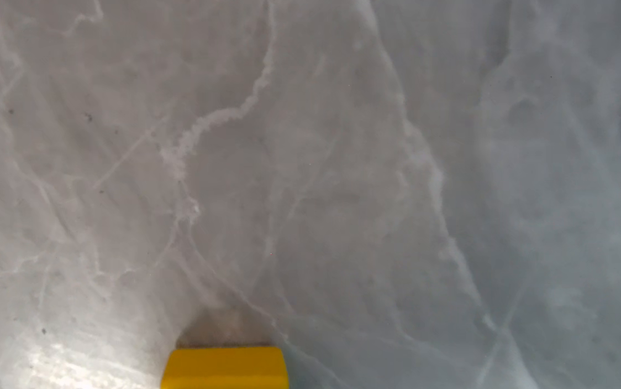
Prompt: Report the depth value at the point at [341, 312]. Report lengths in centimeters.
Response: 9.7 centimeters

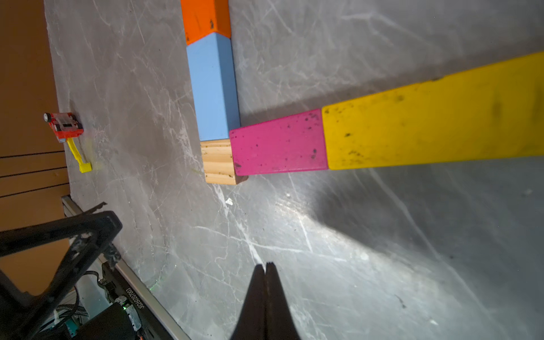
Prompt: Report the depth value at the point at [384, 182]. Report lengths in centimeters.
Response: 9.6 centimeters

